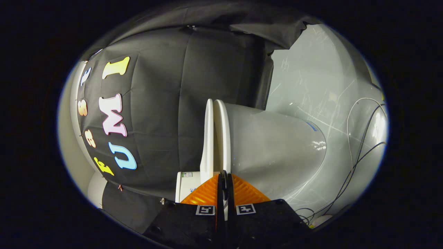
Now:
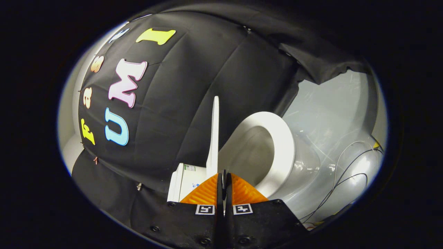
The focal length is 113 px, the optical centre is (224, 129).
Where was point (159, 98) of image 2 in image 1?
[143, 120]
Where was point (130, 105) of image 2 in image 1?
[124, 135]
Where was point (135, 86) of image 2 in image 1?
[120, 117]
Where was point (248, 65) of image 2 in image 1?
[206, 59]
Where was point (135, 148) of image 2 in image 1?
[144, 169]
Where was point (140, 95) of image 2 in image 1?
[127, 123]
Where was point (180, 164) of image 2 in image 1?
[178, 173]
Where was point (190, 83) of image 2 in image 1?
[160, 97]
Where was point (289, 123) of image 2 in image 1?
[277, 99]
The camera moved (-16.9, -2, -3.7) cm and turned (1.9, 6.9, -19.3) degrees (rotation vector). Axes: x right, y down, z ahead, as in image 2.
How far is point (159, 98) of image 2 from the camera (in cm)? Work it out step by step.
Same point in image 1: (143, 120)
Lens distortion: too large to triangulate
Depth ≈ 60.9 cm
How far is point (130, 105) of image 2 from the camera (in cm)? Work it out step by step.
Same point in image 1: (124, 135)
Lens distortion: too large to triangulate
Depth ≈ 57.4 cm
